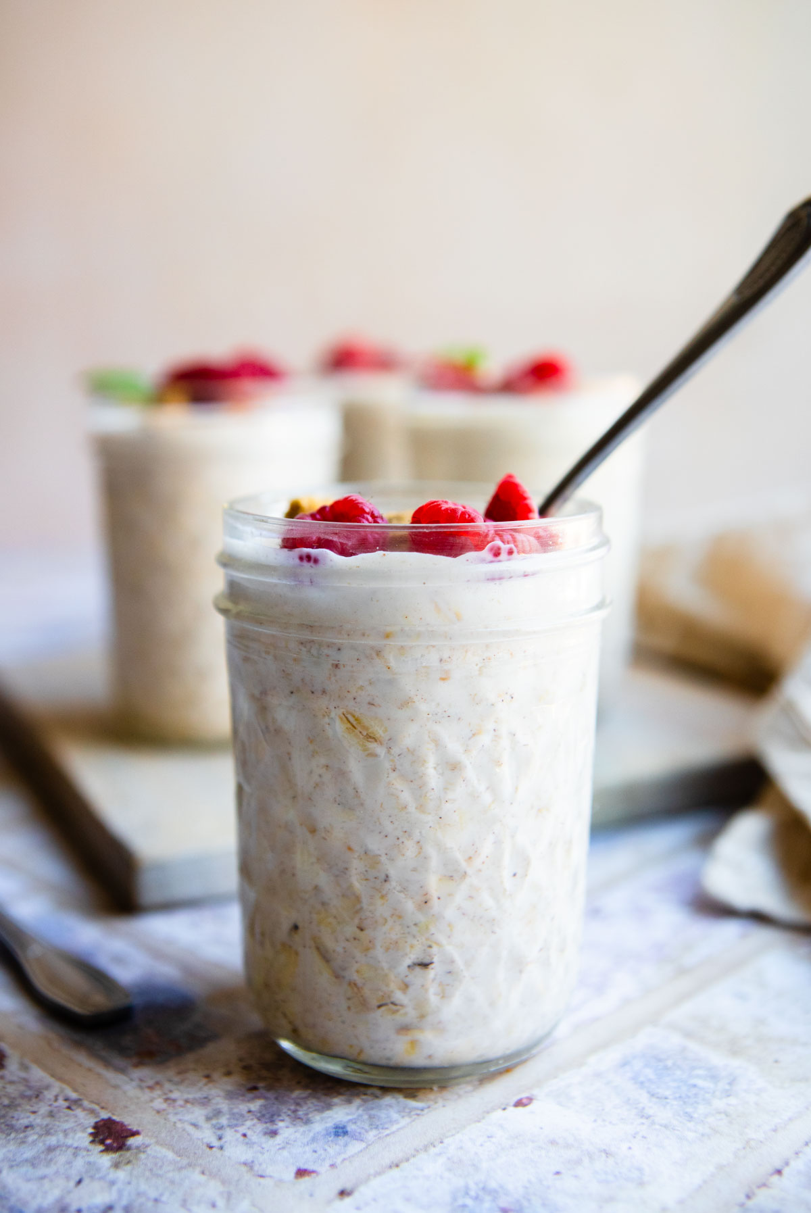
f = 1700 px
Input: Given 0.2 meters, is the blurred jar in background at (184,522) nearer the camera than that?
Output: nope
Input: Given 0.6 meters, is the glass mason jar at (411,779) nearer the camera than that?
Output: yep
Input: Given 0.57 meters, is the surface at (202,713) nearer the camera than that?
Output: yep
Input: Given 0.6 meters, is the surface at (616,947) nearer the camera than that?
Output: yep
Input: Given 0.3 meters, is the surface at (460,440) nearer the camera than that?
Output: nope
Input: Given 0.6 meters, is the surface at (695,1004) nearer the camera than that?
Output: yep
